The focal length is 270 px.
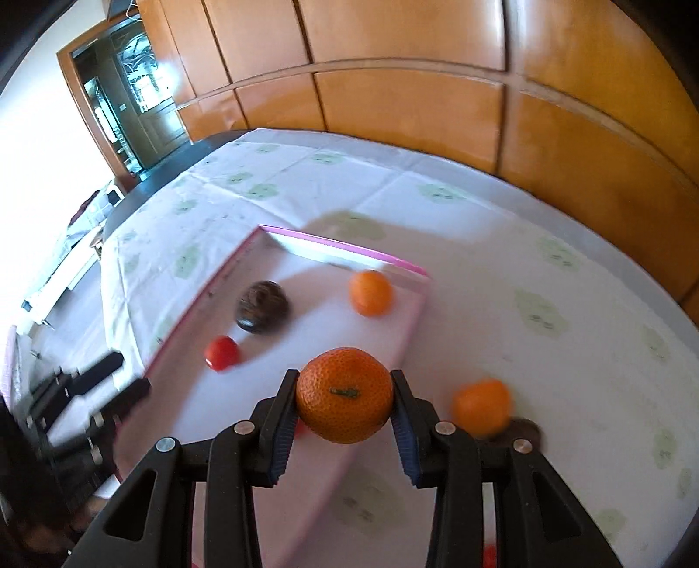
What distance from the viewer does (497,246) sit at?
246mm

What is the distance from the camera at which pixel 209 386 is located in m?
0.21

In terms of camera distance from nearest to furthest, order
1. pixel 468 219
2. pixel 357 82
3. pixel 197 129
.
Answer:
pixel 468 219, pixel 357 82, pixel 197 129

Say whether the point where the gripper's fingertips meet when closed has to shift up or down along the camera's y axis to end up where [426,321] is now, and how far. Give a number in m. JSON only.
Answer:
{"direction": "up", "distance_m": 0.023}

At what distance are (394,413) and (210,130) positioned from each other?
1245 mm

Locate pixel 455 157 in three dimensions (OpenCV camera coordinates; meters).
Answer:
(0.178, -0.236, 0.356)

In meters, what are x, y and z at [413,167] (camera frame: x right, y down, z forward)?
(0.100, -0.198, 0.343)

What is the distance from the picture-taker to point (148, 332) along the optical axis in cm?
25.7

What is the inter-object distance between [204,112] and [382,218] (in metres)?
1.04

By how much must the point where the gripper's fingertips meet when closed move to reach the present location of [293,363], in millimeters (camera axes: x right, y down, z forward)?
(-41, 10, 80)

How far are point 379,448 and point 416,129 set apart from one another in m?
0.45

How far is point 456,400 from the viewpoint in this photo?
0.498ft

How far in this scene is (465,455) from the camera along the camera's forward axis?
63 mm

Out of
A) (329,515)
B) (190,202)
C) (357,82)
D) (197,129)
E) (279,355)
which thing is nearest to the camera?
(329,515)

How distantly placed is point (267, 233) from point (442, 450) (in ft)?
0.85

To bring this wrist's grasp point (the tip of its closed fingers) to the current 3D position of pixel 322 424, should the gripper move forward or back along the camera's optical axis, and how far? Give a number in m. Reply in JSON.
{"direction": "back", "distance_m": 0.037}

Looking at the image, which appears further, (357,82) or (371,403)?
(357,82)

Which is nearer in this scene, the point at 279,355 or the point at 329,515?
the point at 329,515

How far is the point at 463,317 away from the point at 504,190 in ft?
0.71

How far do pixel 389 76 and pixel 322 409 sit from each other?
0.46 metres

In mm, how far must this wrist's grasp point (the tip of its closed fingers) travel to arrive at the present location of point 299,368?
86

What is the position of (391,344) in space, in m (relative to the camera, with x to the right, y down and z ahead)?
(0.037, 0.030, 0.205)

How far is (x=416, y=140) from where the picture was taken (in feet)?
1.25

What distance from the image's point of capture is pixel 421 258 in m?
0.25

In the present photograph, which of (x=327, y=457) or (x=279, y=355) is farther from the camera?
(x=279, y=355)

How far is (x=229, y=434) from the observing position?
0.07 m

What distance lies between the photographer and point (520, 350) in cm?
18.7
